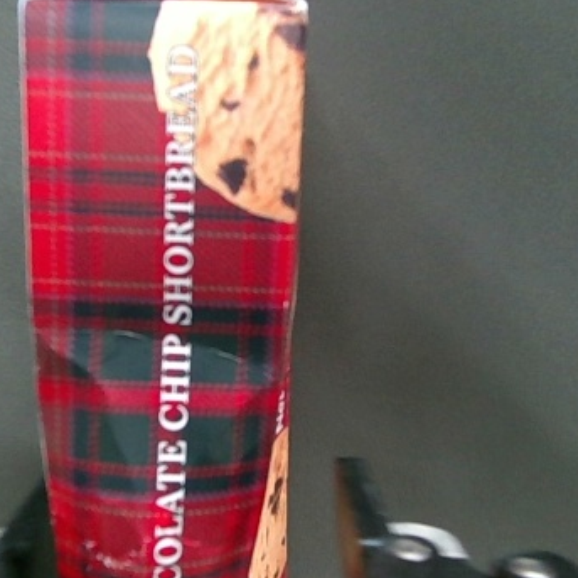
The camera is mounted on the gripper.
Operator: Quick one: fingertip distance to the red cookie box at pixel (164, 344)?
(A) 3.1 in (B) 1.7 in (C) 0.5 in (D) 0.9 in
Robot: A
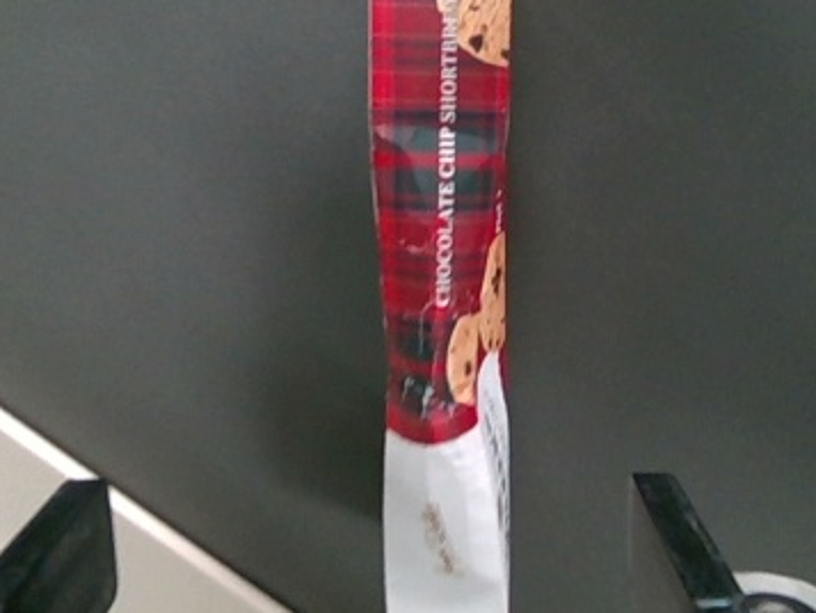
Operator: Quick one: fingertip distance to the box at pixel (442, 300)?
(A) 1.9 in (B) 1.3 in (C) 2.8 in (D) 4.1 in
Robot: D
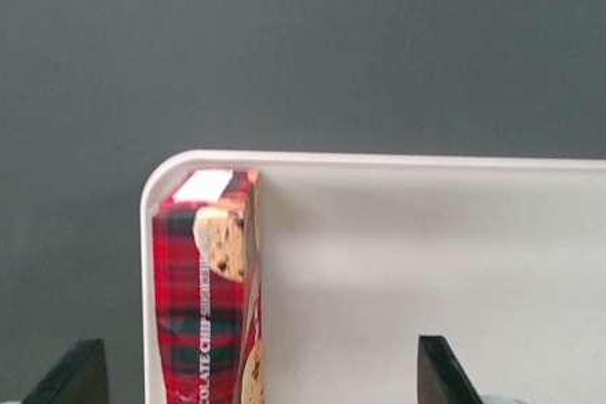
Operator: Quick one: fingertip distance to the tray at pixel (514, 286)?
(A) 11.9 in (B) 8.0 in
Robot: B
